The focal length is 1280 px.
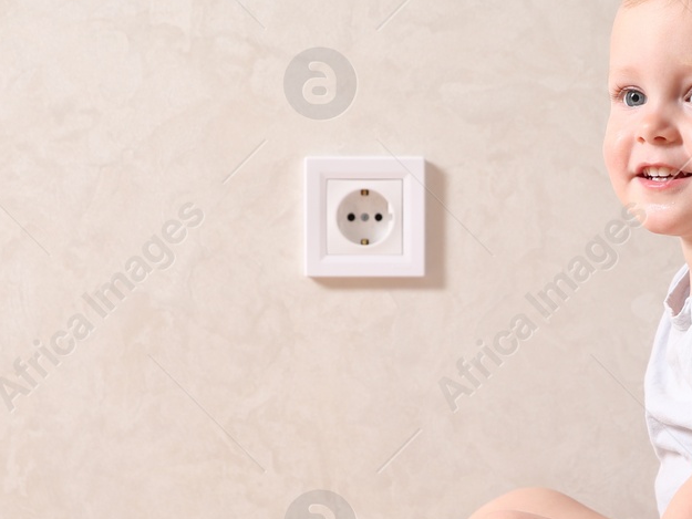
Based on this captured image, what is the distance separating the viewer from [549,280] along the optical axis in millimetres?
1041

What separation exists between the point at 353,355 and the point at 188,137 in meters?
0.22

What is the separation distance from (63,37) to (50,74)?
0.03m

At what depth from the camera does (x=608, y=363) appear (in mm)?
1037

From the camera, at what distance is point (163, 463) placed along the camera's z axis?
42.2 inches

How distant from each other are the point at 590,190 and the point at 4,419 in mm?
508

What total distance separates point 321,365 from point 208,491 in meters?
0.14

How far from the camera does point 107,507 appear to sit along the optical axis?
108 centimetres

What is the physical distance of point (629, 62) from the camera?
2.67 ft

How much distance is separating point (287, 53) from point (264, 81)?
29mm

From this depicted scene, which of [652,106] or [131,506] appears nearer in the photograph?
[652,106]

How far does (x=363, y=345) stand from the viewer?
1057 millimetres

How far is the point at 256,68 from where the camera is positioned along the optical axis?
1.06 m

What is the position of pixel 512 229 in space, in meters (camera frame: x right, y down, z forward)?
(0.14, -0.02, 1.04)

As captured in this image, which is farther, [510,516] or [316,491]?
[316,491]

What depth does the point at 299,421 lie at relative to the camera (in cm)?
106

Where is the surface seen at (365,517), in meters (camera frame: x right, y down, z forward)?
(0.02, 0.21, 1.06)

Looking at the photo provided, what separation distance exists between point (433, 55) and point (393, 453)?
326 mm

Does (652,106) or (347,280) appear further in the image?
(347,280)

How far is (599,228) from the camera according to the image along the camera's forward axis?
1033mm

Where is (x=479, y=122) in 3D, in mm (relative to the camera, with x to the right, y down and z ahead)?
(109, -112, 1044)
